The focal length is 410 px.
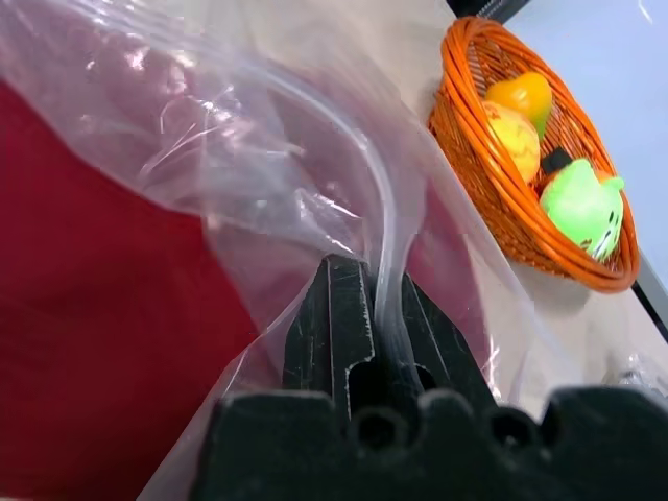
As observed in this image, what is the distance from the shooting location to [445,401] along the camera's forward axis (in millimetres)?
60

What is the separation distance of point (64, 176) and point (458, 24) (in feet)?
1.039

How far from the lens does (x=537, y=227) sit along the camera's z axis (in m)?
0.282

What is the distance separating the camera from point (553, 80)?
43.5 cm

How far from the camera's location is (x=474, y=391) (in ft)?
0.217

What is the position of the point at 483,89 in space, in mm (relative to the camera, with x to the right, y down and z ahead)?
(153, -161, 410)

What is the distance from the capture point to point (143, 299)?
0.176 m

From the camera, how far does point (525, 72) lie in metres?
0.423

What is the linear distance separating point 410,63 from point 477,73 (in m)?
0.067

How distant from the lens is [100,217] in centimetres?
18.5

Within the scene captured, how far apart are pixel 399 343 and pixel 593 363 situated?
383 millimetres

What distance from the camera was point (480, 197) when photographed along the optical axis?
0.999 ft

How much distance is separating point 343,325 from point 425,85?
397 mm

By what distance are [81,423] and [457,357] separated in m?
0.144

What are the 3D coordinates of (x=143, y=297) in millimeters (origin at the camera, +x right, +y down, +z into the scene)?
(-80, 20, 176)

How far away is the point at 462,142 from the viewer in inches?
11.86

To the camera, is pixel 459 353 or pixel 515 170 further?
pixel 515 170

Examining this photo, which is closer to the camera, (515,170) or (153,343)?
(153,343)

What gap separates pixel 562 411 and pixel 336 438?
0.103 feet

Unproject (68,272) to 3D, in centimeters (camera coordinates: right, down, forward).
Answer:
(-10.7, 0.9, 16.5)

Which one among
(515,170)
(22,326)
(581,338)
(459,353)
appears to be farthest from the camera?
(581,338)

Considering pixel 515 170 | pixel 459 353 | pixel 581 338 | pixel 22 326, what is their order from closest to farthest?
pixel 459 353
pixel 22 326
pixel 515 170
pixel 581 338

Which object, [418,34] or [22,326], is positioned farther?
[418,34]
